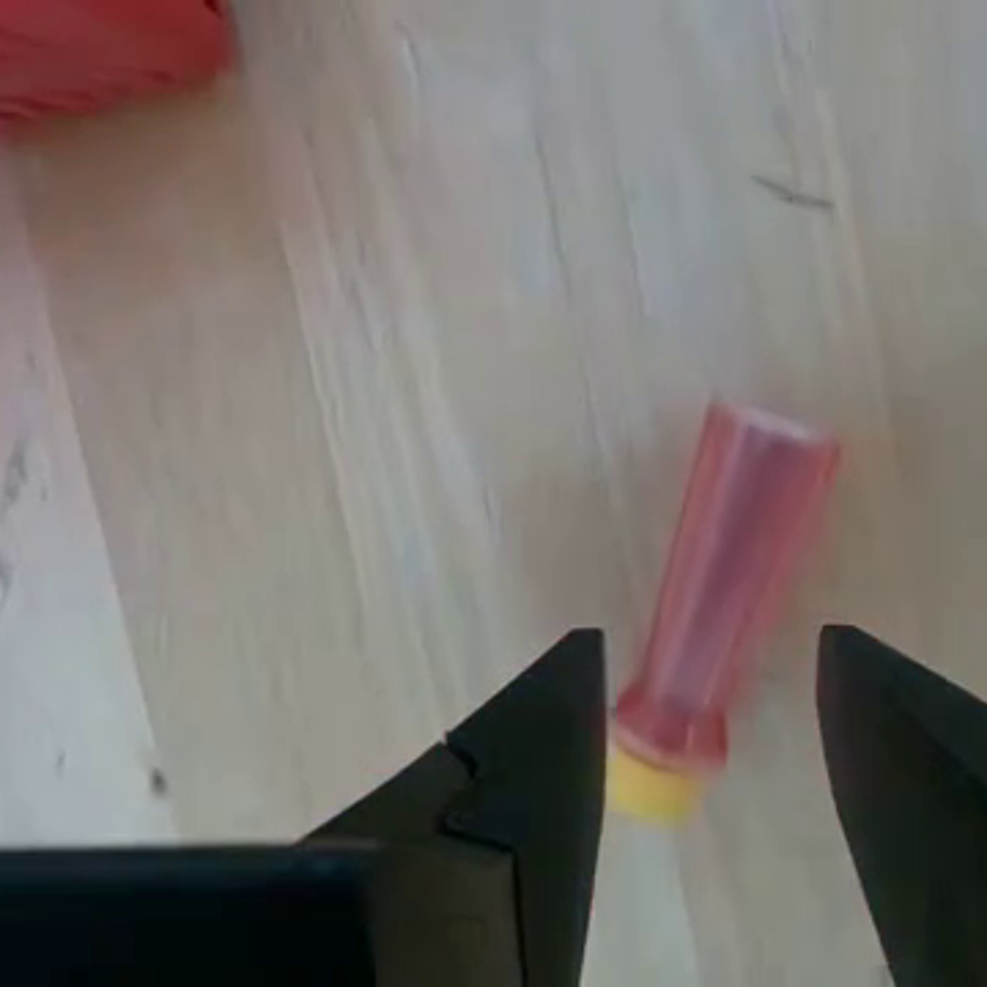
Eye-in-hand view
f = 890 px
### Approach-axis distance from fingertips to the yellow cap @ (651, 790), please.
The yellow cap @ (651, 790) is 1.6 centimeters ahead.

